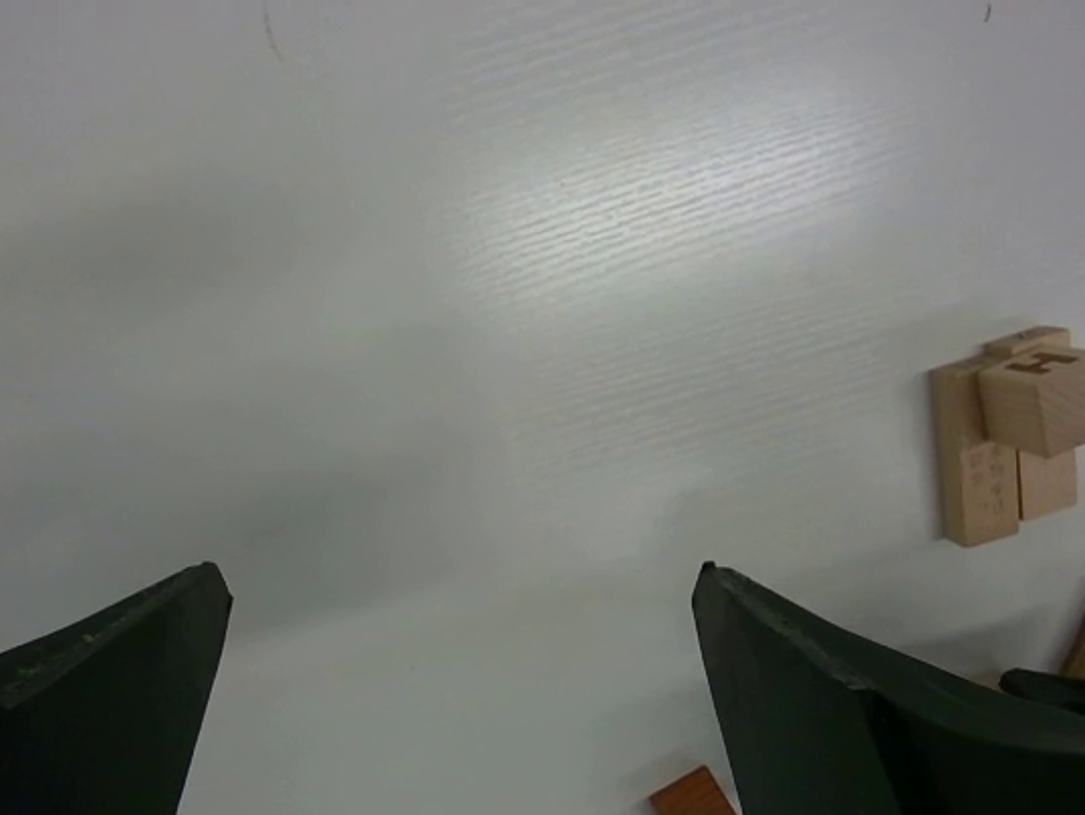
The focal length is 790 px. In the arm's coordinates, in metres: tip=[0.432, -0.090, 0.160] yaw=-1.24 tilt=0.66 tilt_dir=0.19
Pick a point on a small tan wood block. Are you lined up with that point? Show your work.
Small tan wood block: pixel (979, 469)
Spot straight below the gripper: (426, 447)
Offset right in the image ~ 0.219 m
Offset up in the image ~ -0.013 m
Image right, in the arm's axes = (cos(yaw), sin(yaw)) = (cos(-1.24), sin(-1.24)) = (0.325, -0.946)
Image up, in the arm's axes = (-sin(yaw), cos(yaw)) = (0.946, 0.325)
Move = offset right * image right + offset up * image up = 0.219 * (0.325, -0.946) + (-0.013) * (0.946, 0.325) = (0.059, -0.211) m
Goal = tip + move = (0.432, -0.090) + (0.059, -0.211) = (0.491, -0.301) m
Length of the move = sqrt(0.059**2 + (-0.211)**2) = 0.219 m
Lined up (within 0.02 m)? 0.219 >= 0.02, so no
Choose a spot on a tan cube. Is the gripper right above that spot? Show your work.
Tan cube: pixel (1051, 402)
Spot straight below the gripper: (426, 447)
Offset right in the image ~ 0.218 m
Offset up in the image ~ 0.018 m
Image right, in the arm's axes = (cos(yaw), sin(yaw)) = (cos(-1.24), sin(-1.24)) = (0.325, -0.946)
Image up, in the arm's axes = (-sin(yaw), cos(yaw)) = (0.946, 0.325)
Move = offset right * image right + offset up * image up = 0.218 * (0.325, -0.946) + 0.018 * (0.946, 0.325) = (0.088, -0.200) m
Goal = tip + move = (0.432, -0.090) + (0.088, -0.200) = (0.520, -0.290) m
Length of the move = sqrt(0.088**2 + (-0.200)**2) = 0.219 m
Lined up (within 0.02 m)? 0.219 >= 0.02, so no
